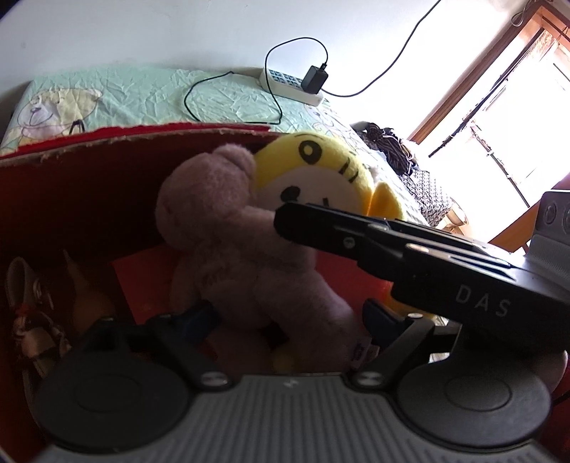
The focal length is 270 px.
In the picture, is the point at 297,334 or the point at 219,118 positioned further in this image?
the point at 219,118

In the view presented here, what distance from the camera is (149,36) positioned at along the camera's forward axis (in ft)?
1.13

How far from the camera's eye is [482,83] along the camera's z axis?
1038mm

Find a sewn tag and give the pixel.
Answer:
(361,352)

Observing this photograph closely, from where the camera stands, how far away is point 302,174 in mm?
162

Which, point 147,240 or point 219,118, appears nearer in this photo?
point 147,240

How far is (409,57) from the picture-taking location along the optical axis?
762mm

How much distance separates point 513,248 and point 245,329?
1.63 m

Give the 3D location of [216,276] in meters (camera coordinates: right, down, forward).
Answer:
(-0.039, 0.021, 0.131)

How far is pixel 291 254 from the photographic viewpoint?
126mm

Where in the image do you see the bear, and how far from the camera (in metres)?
(245, 249), 0.131 metres

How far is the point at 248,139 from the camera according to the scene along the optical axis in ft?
0.59

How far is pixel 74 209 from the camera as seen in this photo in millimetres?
132

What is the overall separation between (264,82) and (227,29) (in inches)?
6.43

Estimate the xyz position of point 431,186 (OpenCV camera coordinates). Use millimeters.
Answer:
(665, -239, 1145)

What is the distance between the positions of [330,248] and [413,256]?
0.128ft

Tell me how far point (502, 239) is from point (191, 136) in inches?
64.61

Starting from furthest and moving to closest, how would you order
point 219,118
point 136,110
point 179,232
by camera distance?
point 219,118 → point 136,110 → point 179,232

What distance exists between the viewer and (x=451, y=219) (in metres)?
2.17
